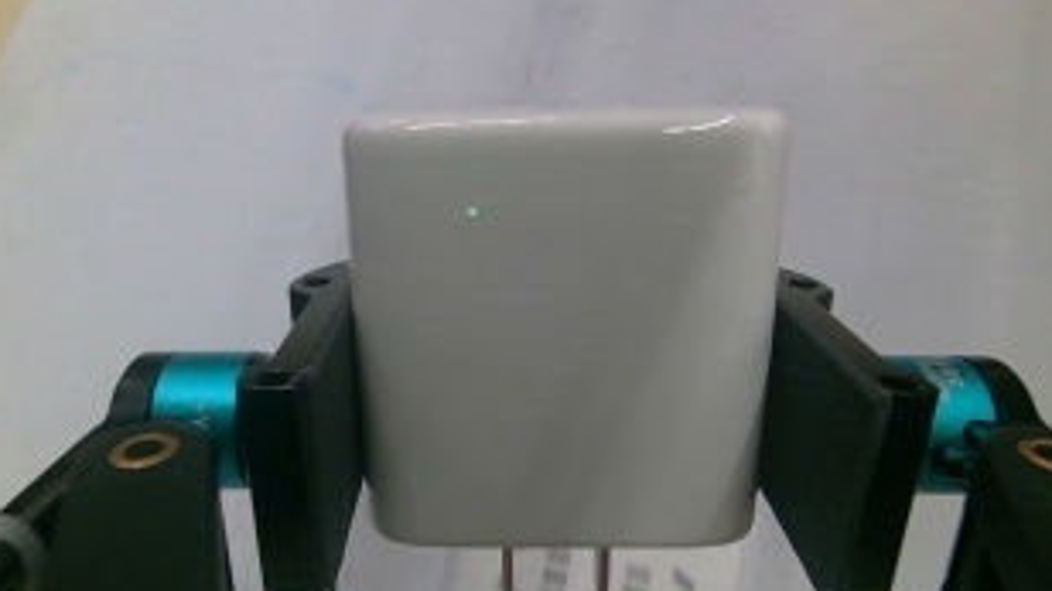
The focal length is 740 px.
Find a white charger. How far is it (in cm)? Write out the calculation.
Position in the image: (561, 234)
Opposite edges: (565, 114), (565, 544)
Apparent size = 544 − 114 = 430 px
Actual size ≈ 5.2 cm
Depth = focal length × actual size / apparent size = 740 × 5.2 / 430 = 8.9 cm
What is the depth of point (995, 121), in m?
0.294
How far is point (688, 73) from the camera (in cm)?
31.7
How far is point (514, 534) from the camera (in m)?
0.093
